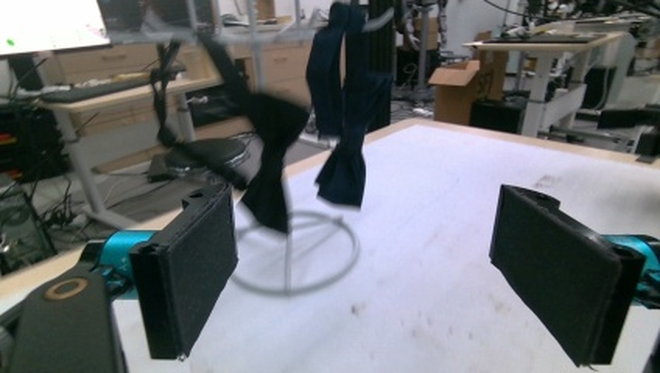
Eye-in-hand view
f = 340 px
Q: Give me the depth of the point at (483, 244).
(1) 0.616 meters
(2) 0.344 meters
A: (2) 0.344 meters
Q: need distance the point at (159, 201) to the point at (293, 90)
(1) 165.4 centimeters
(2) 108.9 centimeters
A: (1) 165.4 centimeters
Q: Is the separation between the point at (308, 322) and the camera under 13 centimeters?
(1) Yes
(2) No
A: (2) No
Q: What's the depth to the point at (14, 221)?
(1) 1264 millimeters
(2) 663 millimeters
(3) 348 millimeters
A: (1) 1264 millimeters
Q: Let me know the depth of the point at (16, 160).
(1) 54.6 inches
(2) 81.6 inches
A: (2) 81.6 inches
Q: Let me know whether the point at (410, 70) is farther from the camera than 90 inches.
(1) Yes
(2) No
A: (1) Yes
